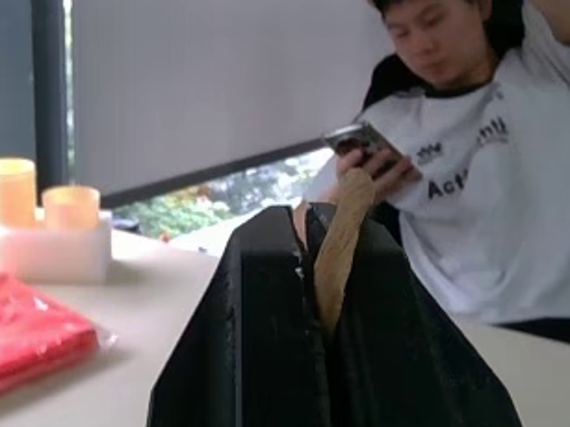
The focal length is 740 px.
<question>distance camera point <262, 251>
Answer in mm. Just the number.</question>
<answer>78</answer>
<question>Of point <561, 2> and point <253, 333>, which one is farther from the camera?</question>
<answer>point <561, 2></answer>
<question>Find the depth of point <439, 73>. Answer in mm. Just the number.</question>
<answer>970</answer>
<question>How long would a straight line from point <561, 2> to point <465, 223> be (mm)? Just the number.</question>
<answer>304</answer>
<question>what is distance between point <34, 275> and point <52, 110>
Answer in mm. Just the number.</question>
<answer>416</answer>
